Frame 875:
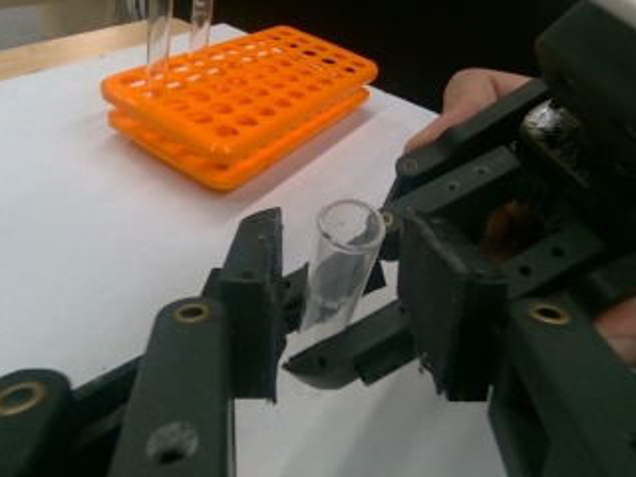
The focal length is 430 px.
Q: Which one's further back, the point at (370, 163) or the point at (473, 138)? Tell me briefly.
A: The point at (370, 163) is deeper.
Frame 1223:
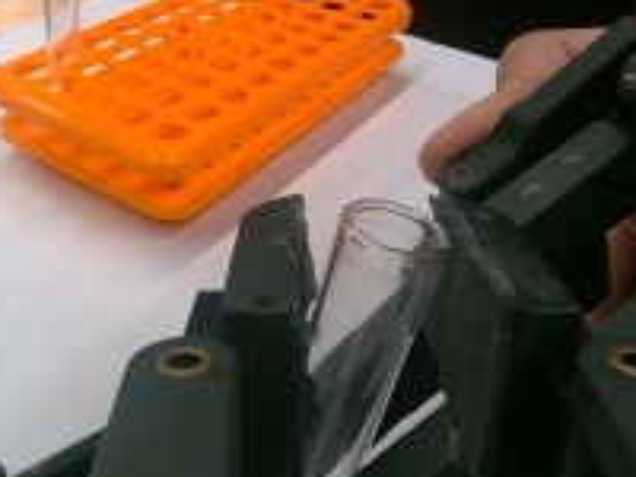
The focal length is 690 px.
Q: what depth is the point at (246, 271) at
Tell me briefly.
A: I'd estimate 8.5 cm.
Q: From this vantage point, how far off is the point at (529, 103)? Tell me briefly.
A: 13.9 cm from the camera.
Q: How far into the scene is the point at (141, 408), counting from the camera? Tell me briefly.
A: That's 6.4 cm.
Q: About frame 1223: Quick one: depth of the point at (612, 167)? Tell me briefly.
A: It's 12.9 cm away.
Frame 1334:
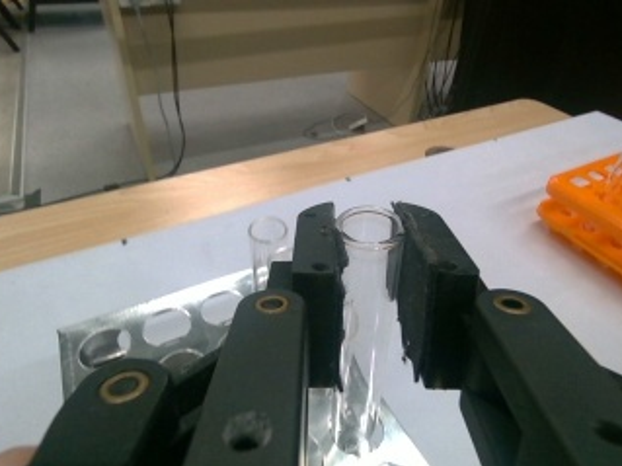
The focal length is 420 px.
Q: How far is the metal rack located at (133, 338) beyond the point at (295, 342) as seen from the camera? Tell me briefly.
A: Something like 10.1 cm.
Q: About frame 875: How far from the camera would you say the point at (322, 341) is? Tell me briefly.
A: About 12.3 cm.
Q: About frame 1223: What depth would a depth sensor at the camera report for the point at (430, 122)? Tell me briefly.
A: Close to 42.7 cm.
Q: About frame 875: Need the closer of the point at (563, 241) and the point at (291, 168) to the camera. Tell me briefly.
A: The point at (563, 241).
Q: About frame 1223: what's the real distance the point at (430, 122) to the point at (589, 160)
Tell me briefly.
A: Roughly 30.4 cm.
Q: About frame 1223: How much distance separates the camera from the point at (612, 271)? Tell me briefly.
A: The depth is 16.4 cm.
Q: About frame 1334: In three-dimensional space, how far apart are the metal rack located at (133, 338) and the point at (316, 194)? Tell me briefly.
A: About 23.2 cm, straight-line.
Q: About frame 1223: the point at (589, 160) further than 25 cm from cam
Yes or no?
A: no
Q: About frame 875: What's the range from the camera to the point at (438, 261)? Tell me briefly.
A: That's 8.3 cm.
